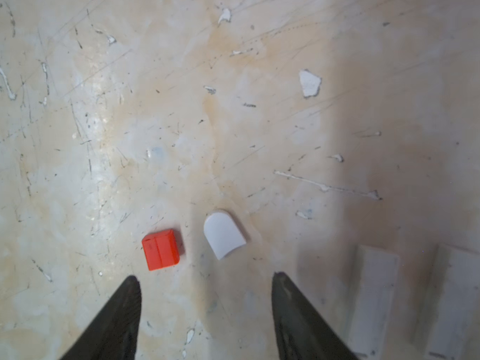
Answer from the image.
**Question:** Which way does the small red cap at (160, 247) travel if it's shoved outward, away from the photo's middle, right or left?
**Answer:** left

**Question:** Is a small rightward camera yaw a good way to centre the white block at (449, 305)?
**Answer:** yes

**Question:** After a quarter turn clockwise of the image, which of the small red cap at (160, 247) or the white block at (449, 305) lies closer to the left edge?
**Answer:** the white block

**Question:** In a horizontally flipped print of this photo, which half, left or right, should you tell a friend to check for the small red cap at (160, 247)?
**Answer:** right

